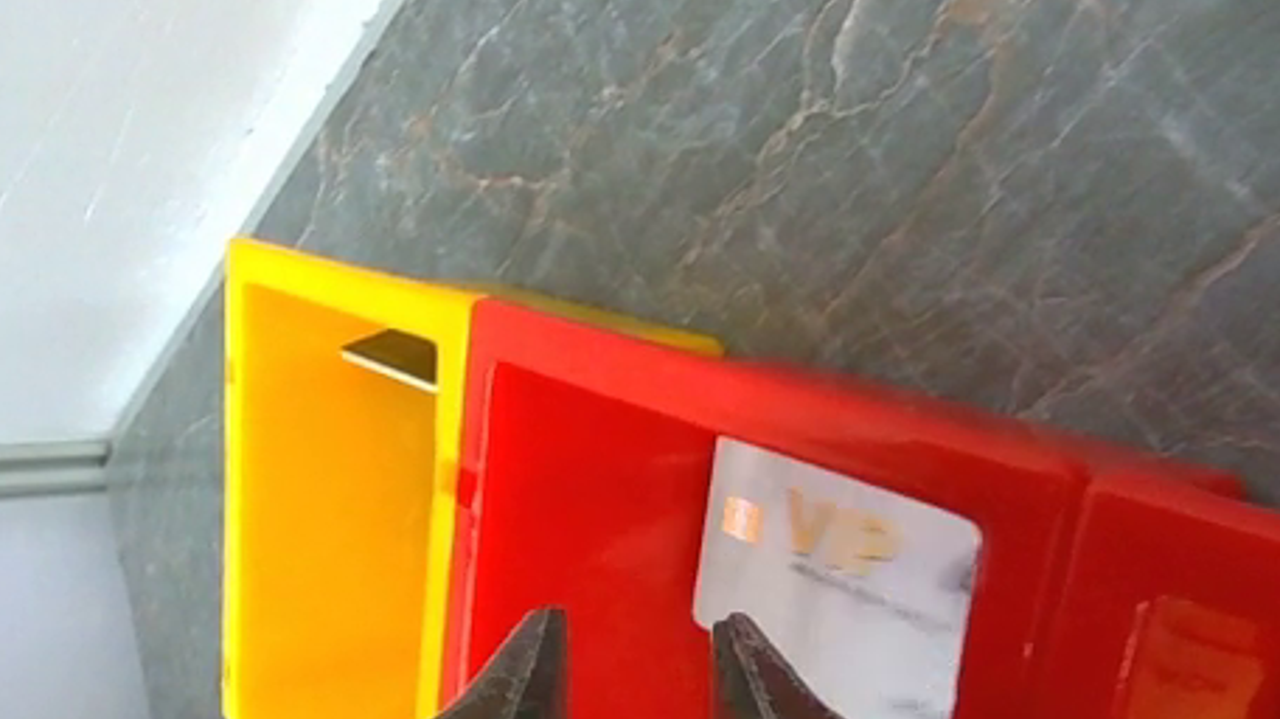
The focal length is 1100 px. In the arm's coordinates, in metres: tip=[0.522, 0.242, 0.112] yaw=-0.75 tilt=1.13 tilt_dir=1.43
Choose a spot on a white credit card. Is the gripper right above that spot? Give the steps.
White credit card: at (854, 571)
Spot straight below the gripper: (940, 598)
Gap right in the image ≈ -0.020 m
Gap up in the image ≈ 0.004 m
Image right, in the arm's axes = (cos(yaw), sin(yaw)) = (cos(-0.75), sin(-0.75)) = (0.732, -0.682)
Image up, in the arm's axes = (-sin(yaw), cos(yaw)) = (0.682, 0.732)
Move = gap right · image right + gap up · image up = -0.020 · (0.732, -0.682) + 0.004 · (0.682, 0.732) = (-0.012, 0.017) m
New position = tip + move = (0.522, 0.242) + (-0.012, 0.017) = (0.510, 0.259) m
Distance to move = √((-0.012)² + 0.017²) = 0.021 m
Lined up (within 0.02 m)? 0.021 ≥ 0.02, so no
